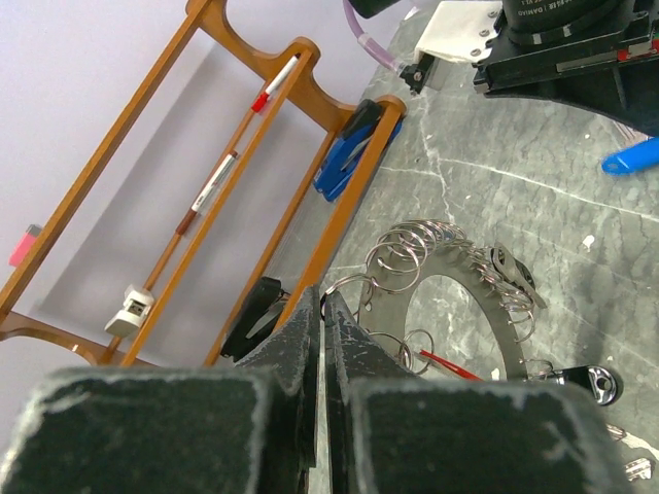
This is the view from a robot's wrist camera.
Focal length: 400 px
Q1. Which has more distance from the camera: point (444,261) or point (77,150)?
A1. point (77,150)

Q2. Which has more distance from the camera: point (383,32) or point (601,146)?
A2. point (383,32)

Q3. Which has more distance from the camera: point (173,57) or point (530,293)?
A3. point (173,57)

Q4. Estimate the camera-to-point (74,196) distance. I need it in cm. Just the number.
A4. 44.5

